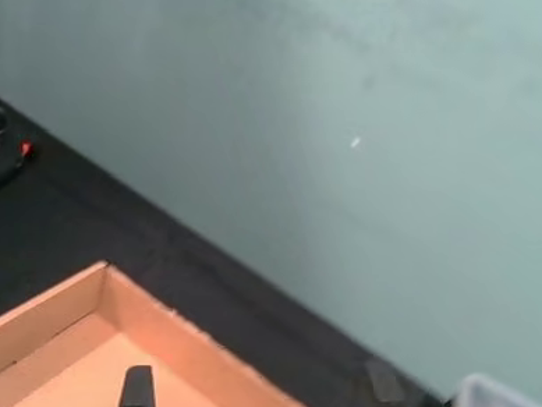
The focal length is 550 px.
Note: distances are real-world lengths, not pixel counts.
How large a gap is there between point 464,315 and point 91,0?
667mm

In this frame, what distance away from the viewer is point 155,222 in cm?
45.7

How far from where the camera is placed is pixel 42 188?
1.441ft

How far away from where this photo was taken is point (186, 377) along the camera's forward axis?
33.4cm

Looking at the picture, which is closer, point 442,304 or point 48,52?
point 442,304

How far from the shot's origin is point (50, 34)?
0.847 meters

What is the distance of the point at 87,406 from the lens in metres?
0.297

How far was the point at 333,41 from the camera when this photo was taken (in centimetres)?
64.1

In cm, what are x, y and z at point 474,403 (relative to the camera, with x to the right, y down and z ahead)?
(12.4, 12.3, 34.9)

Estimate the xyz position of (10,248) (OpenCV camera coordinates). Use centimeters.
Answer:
(-18.5, 3.2, 37.3)

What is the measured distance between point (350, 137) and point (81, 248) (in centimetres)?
37.5

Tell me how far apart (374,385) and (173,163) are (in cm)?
68.7

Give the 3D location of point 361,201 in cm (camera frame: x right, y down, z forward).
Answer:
(10.9, -0.3, 68.8)

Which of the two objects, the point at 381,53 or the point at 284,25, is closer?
the point at 381,53

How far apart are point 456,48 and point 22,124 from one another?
1.456 feet

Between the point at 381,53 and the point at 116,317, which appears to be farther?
the point at 381,53

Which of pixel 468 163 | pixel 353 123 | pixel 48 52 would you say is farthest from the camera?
pixel 48 52

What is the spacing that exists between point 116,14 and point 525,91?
1.784ft

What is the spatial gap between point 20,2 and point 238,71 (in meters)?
0.429

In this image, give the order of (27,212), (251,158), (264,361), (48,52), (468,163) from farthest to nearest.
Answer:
(48,52), (251,158), (468,163), (27,212), (264,361)

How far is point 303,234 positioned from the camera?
743 mm

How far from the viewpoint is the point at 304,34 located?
654 mm

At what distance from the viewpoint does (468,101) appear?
59.5 centimetres
